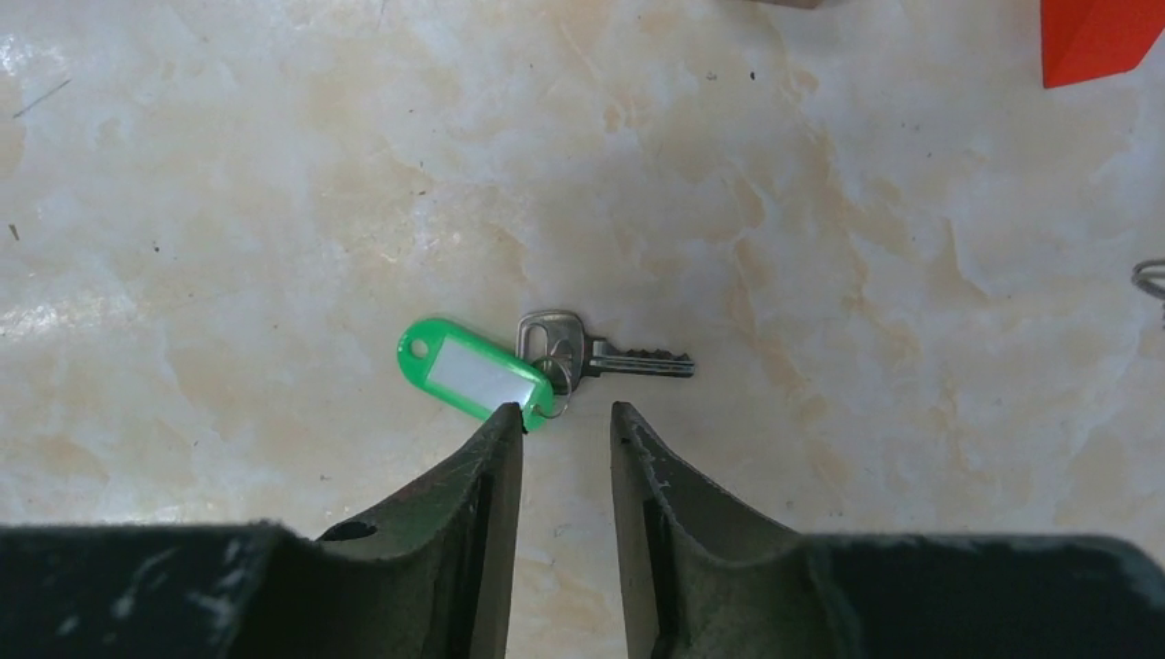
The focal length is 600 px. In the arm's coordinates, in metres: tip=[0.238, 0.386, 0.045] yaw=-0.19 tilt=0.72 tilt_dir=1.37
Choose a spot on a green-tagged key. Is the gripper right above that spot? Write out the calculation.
Green-tagged key: pixel (455, 364)
Where the gripper would land: (567, 388)
Gap right in the picture ≈ -0.033 m
Gap up in the picture ≈ 0.007 m
Picture right, in the arm's axes = (cos(yaw), sin(yaw)) = (cos(-0.19), sin(-0.19)) = (0.982, -0.189)
Picture up, in the arm's axes = (-sin(yaw), cos(yaw)) = (0.189, 0.982)
Move = gap right · picture right + gap up · picture up = -0.033 · (0.982, -0.189) + 0.007 · (0.189, 0.982) = (-0.031, 0.013) m
New position = tip + move = (0.238, 0.386) + (-0.031, 0.013) = (0.207, 0.399) m
Length of the move = √((-0.031)² + 0.013²) = 0.034 m
Lined up (within 0.02 m)? 0.034 ≥ 0.02, so no
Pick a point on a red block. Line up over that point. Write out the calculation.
Red block: pixel (1102, 33)
Where the gripper would land: (567, 388)
Gap right in the picture ≈ 0.136 m
Gap up in the picture ≈ 0.097 m
Picture right, in the arm's axes = (cos(yaw), sin(yaw)) = (cos(-0.19), sin(-0.19)) = (0.982, -0.189)
Picture up, in the arm's axes = (-sin(yaw), cos(yaw)) = (0.189, 0.982)
Move = gap right · picture right + gap up · picture up = 0.136 · (0.982, -0.189) + 0.097 · (0.189, 0.982) = (0.152, 0.070) m
New position = tip + move = (0.238, 0.386) + (0.152, 0.070) = (0.390, 0.456) m
Length of the move = √(0.152² + 0.070²) = 0.167 m
Already lined up (within 0.02 m)? 0.167 ≥ 0.02, so no
